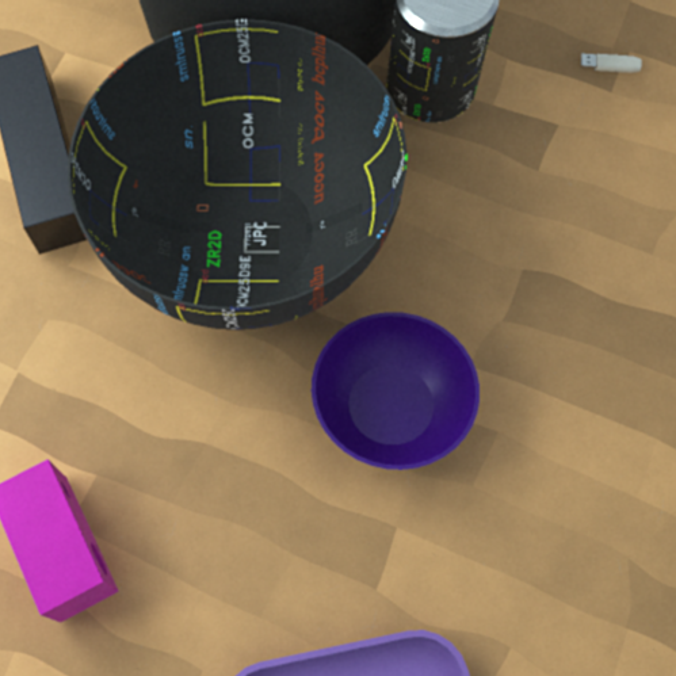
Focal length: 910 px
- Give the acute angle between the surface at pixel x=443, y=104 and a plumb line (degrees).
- 0°.
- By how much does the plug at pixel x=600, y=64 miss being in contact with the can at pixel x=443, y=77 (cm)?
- 9 cm.
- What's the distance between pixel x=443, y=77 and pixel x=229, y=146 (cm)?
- 17 cm.
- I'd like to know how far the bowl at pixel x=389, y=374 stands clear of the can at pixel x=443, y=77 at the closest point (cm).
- 19 cm.
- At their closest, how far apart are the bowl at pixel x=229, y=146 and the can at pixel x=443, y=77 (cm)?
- 5 cm.
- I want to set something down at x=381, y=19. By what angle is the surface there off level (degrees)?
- 87°.
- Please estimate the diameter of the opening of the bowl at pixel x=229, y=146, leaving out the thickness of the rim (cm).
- 23 cm.
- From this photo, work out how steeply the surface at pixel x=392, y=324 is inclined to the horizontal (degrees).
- 68°.
